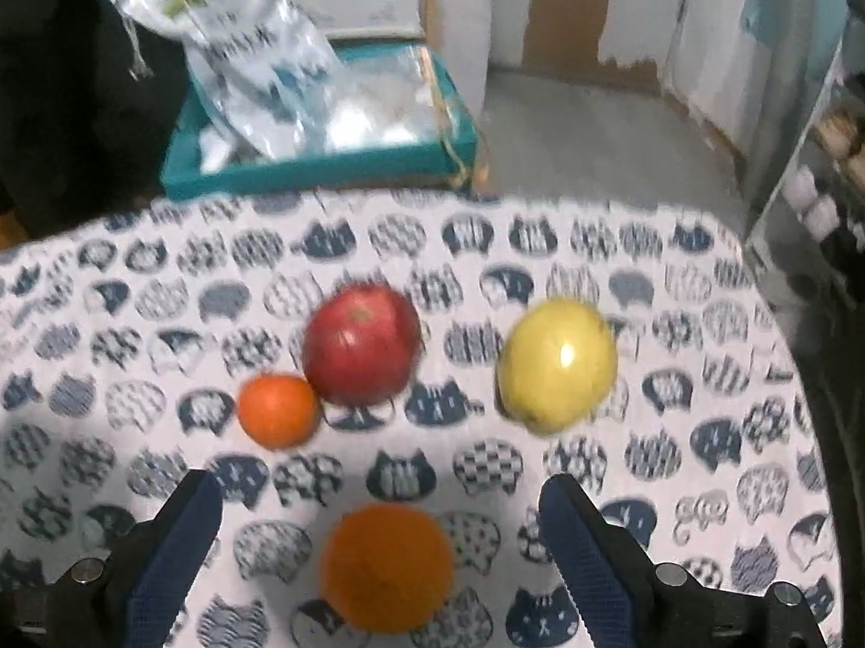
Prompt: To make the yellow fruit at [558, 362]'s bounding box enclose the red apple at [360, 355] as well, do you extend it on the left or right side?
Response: left

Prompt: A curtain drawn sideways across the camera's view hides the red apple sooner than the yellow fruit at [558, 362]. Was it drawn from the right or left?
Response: left

